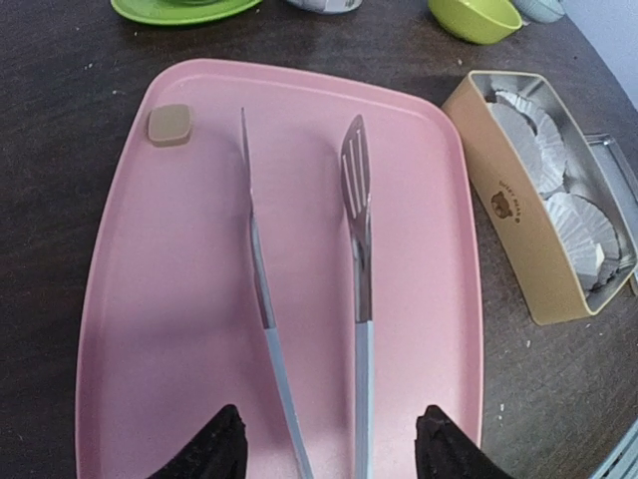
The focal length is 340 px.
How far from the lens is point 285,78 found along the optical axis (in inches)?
8.35

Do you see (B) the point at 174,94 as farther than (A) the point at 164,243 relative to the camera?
Yes

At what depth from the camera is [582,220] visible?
24.4 centimetres

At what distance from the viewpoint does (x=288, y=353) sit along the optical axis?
16.6 centimetres

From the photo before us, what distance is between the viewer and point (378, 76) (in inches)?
9.67

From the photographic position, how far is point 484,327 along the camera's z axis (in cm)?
20.2

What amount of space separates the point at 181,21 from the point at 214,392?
0.841 feet

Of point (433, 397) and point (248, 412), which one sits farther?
point (433, 397)

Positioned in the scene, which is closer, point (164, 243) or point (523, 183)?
point (164, 243)

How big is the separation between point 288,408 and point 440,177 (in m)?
0.178

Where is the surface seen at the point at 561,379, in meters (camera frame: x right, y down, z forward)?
(0.183, 0.102, 0.205)

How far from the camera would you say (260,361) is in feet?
0.529

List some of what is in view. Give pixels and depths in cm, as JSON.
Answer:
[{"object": "pink tray", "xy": [179, 298], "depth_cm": 16.1}, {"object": "tin", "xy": [518, 249], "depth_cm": 21.0}]

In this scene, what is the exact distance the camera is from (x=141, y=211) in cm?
16.8

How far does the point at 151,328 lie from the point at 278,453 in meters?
0.091

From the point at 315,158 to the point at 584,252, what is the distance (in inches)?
8.63

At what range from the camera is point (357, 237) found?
184 mm

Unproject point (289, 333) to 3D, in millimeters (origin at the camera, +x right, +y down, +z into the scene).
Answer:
(-20, 44, 169)
